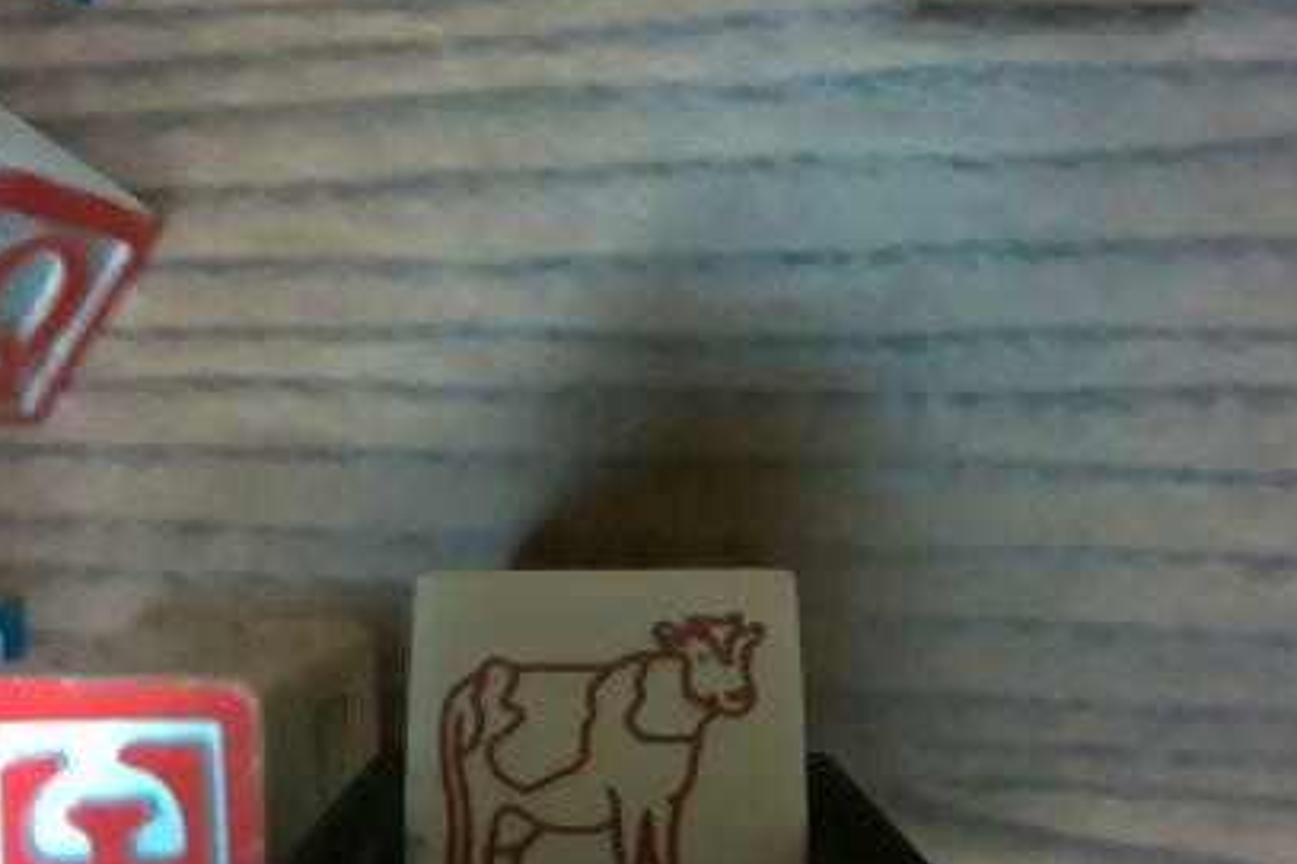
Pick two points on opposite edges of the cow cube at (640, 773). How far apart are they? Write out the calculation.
Physical size: about 2.9 cm
Endpoints: (409, 778), (801, 771)
Size in pixels = sqrt((801 - 409)^2 + (778 - 771)^2) = 392 px
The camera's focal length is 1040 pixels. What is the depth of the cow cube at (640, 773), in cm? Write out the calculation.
Distance = focal length * physical size / size in pixels = 1040 * 2.9 / 392 = 7.7 cm
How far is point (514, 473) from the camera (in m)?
0.117
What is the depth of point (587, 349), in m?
0.116
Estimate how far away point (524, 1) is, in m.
0.117
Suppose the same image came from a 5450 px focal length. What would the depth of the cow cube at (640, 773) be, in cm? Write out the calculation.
Distance = focal length * physical size / size in pixels = 5450 * 2.9 / 392 = 40.3 cm
